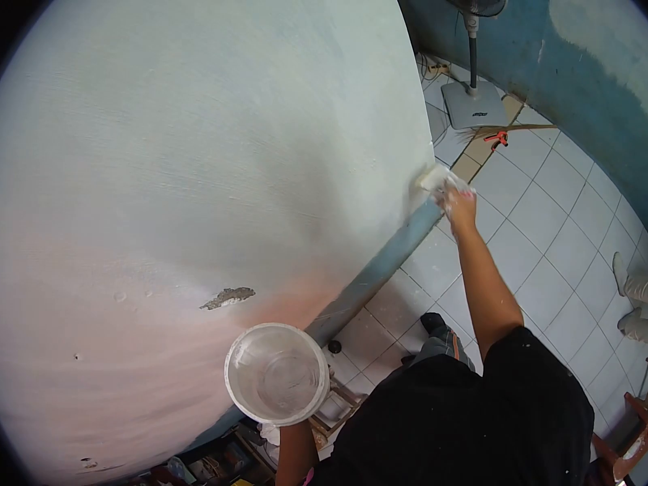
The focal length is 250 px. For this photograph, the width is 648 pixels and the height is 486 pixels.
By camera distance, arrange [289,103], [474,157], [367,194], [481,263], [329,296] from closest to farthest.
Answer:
1. [289,103]
2. [481,263]
3. [367,194]
4. [329,296]
5. [474,157]

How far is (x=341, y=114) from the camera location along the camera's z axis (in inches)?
11.16

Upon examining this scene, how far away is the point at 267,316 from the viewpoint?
535 mm

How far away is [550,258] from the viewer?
88.4 centimetres

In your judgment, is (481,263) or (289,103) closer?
(289,103)

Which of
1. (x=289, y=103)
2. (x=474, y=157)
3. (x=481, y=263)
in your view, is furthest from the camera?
(x=474, y=157)

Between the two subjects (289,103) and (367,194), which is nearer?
(289,103)

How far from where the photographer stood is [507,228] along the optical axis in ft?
3.281

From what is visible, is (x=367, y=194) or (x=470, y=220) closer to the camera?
(x=470, y=220)

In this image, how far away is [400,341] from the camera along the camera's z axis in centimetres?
119.6

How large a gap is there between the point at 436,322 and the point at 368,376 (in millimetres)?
493

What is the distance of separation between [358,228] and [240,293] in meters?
0.297

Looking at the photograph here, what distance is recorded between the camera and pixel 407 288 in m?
1.231

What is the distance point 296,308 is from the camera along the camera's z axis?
2.085ft

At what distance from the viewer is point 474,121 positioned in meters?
1.110

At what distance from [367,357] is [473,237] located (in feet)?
3.658

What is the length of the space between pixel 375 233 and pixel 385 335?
805 millimetres

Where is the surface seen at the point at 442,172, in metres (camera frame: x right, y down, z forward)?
(0.247, -0.151, 0.469)

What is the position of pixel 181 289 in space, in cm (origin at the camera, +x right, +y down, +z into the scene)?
(-19.2, 6.0, 29.2)

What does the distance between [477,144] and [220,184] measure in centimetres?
139.2

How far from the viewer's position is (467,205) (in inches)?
14.61

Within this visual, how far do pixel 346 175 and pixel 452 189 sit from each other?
19.0 cm

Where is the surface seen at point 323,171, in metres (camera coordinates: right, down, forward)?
(-0.001, -0.102, 0.346)
